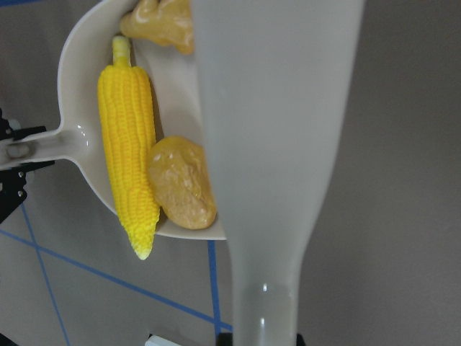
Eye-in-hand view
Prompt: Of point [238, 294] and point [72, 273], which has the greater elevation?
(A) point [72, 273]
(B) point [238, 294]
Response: B

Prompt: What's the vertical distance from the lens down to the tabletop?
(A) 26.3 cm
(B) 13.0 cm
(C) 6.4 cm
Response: A

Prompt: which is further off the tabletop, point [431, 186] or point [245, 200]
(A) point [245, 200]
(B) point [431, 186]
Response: A

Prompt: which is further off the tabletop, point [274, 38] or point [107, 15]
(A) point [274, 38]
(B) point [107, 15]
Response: A

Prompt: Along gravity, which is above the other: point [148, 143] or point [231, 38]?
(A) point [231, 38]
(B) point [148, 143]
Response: A

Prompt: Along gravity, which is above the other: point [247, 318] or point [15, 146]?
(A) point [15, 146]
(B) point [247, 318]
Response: B

